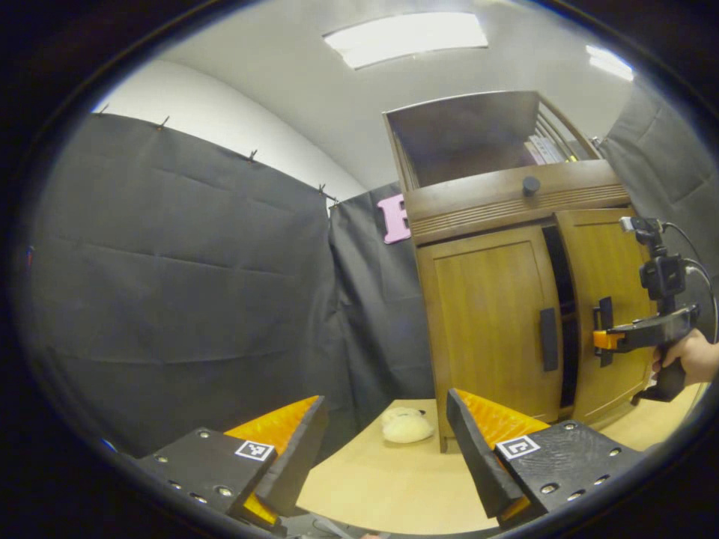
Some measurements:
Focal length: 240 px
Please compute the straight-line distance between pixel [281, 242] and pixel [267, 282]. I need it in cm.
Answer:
I'd say 29.4 cm.
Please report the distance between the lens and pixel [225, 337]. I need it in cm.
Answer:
About 87.9 cm from the camera.
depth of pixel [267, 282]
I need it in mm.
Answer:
About 1153 mm.
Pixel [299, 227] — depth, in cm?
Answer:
The depth is 147.2 cm.
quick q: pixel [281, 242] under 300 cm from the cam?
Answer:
Yes
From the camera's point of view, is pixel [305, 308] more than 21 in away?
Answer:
Yes
